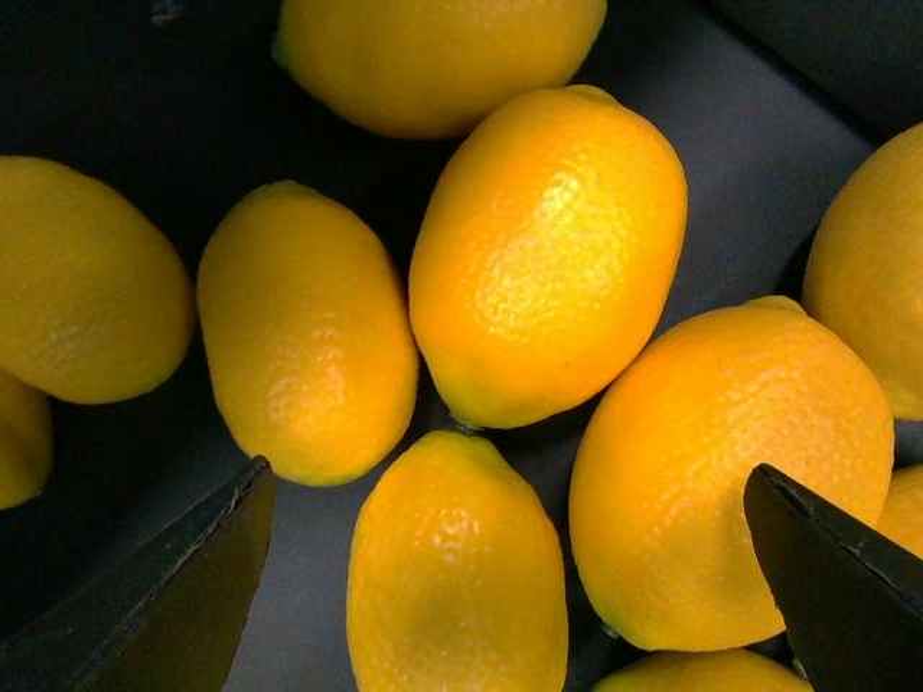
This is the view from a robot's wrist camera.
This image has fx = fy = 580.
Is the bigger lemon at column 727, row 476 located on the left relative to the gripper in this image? No.
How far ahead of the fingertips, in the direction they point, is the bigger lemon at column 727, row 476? 1.1 cm.
